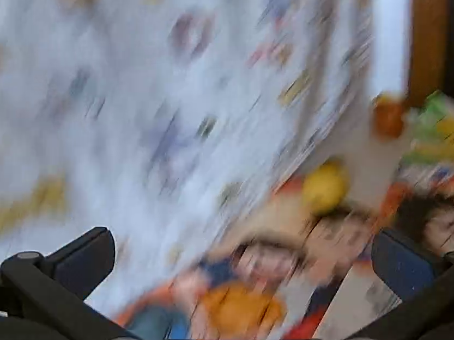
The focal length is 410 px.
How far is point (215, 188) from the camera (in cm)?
35.5
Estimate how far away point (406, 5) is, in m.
0.705
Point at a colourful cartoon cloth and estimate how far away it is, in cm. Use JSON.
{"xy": [83, 2], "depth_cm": 22.3}
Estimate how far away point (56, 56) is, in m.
0.217
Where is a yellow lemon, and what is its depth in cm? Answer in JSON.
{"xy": [326, 186], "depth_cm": 47.1}
